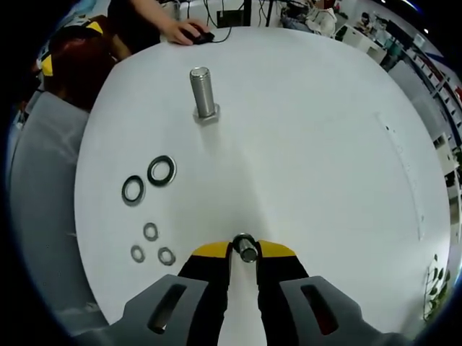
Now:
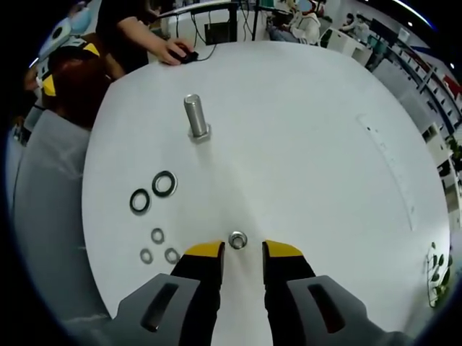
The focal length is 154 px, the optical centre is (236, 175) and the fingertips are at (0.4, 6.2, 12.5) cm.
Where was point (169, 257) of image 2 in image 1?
[162, 257]
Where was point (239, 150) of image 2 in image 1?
[251, 135]
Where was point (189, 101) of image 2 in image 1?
[196, 74]
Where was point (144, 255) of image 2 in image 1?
[135, 253]
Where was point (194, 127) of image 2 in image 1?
[201, 106]
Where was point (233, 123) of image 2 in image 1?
[245, 106]
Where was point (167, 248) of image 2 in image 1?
[160, 246]
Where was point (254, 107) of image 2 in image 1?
[270, 91]
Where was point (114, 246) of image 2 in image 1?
[104, 240]
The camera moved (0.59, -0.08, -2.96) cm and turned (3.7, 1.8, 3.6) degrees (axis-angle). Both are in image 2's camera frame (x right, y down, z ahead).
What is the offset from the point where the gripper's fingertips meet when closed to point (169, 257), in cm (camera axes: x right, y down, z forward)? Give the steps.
In image 1: (162, 257)
Lens distortion: significant, but it mostly cancels in the depth
Without the rotation = (162, 257) rotated by (-3.7, -1.8, -3.6) degrees = (159, 277)
Disparity in y = 277 - 257 = 20 px
Pixels from centre = 277 - 175 = 102 px
Depth = (focal length · move down - pixels from centre · move ahead) / disparity = (154 · (-0.08) - 102 · (-2.96)) / 20 = (-12.32 - (-301.92)) / 20 = 289.6 / 20 = 14.5 cm
Right of the camera ≈ -7.7 cm
Down from the camera ≈ 9.4 cm
From the fingertips = (right, down, depth) - fingertips = (-7.7, 9.4, 14.5) - (0.4, 6.2, 12.5) = (-8.1, 3.2, 2.0) cm
Between the fingers? no
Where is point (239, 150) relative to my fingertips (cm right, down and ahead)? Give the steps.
In image 1: (251, 135)
Lens distortion: small
Without the rotation = (251, 135) rotated by (-3.7, -1.8, -3.6) degrees = (244, 145)
Disparity in x = 244 - 239 = 5 px, too small to triangulate
Depth ≈ 20.1 cm
Right of the camera = (x - centre x) · depth / focal length = (239 - 236) · 20.1 / 154 = 0.4 cm
Down from the camera = (y - centre y) · depth / focal length = (150 - 175) · 20.1 / 154 = -3.3 cm
From the fingertips = (right, down, depth) - fingertips = (0.4, -3.3, 20.1) - (0.4, 6.2, 12.5) = (0.0, -9.5, 7.6) cm
Between the fingers? no
